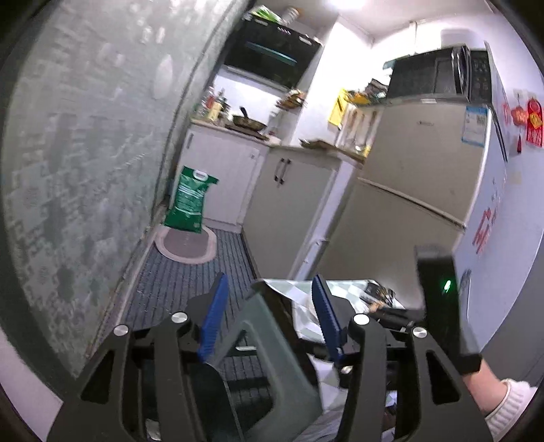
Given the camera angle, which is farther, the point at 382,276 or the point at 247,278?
the point at 247,278

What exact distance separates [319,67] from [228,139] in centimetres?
93.0

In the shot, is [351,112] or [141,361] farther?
[351,112]

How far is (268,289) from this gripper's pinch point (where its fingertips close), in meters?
0.198

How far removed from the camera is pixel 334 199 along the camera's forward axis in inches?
27.54

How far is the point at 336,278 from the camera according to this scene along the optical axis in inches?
24.94

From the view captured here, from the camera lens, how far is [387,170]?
52.0 cm

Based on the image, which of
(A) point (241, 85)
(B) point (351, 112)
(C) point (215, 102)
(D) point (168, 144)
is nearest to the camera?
(D) point (168, 144)

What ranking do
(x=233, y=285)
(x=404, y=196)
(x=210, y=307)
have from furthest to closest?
(x=233, y=285), (x=404, y=196), (x=210, y=307)

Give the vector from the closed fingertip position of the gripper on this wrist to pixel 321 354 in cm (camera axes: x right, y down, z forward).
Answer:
(4.7, 8.2, 2.9)

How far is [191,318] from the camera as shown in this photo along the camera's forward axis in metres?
0.081

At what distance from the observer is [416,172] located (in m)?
0.417

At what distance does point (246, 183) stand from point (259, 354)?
4.341 ft

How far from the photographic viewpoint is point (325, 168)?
2.358ft

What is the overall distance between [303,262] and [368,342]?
71.0cm

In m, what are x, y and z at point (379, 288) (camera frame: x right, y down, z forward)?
(0.224, 0.130, 0.372)

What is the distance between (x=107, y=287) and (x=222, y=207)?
1.123 metres

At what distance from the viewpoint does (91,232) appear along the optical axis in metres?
0.321

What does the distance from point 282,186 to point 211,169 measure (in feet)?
1.963

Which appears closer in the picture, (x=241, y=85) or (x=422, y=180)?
(x=422, y=180)

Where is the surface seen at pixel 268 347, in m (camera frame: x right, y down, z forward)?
(-0.002, 0.178, 0.268)

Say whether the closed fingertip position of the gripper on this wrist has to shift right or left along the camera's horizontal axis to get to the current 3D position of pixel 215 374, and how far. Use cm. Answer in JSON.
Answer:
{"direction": "left", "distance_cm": 9.6}

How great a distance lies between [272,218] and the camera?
108.3 centimetres

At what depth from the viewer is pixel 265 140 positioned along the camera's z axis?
1416 mm

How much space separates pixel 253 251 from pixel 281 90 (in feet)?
4.933

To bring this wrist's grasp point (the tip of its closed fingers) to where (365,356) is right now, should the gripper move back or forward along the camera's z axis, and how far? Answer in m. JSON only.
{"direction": "back", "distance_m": 0.074}

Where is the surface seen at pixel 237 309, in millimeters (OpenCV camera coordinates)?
(-143, 368, 861)
